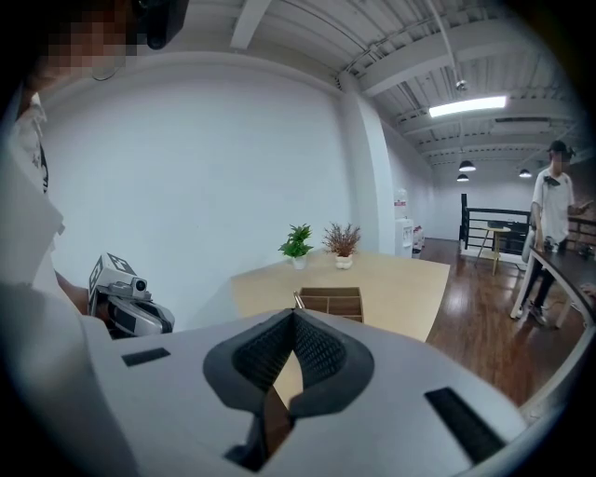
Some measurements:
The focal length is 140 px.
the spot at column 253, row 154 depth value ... 93.0 cm.
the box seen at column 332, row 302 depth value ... 38.9 cm.
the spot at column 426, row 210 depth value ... 333.3 cm.
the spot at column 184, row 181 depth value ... 72.6 cm.
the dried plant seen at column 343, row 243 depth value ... 77.0 cm.
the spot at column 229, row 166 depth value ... 85.9 cm.
